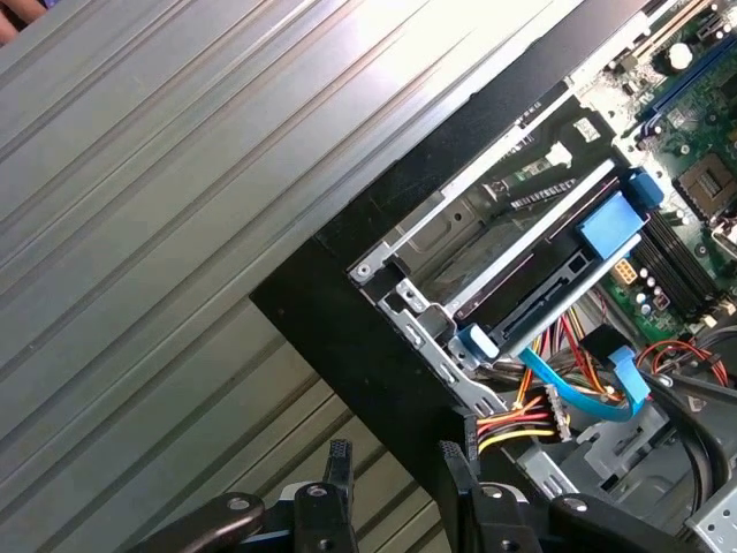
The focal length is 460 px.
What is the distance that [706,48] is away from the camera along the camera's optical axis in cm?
35.6

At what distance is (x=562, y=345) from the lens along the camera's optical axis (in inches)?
13.01

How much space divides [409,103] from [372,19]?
0.071 meters

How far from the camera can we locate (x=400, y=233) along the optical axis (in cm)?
18.7

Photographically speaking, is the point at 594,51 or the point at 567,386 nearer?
the point at 594,51

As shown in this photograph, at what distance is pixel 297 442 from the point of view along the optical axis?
357 millimetres

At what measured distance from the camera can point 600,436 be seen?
0.314 metres

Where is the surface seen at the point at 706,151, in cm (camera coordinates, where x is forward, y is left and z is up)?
(36.0, -27.0, 10.5)

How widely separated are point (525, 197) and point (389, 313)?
0.580 feet

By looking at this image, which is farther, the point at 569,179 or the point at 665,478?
the point at 665,478

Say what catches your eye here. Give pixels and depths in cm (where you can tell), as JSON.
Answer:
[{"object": "disk", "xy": [541, 271], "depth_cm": 21.0}, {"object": "light-blue flat cable", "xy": [572, 398]}]

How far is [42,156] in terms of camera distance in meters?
0.334

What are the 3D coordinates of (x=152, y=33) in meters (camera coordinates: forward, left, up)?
(0.338, 0.162, 0.187)

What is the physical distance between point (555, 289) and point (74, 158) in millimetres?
345

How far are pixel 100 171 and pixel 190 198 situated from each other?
69 mm

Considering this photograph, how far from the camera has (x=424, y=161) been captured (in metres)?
0.183

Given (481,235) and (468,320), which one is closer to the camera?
(468,320)

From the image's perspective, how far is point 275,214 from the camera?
35.2 cm
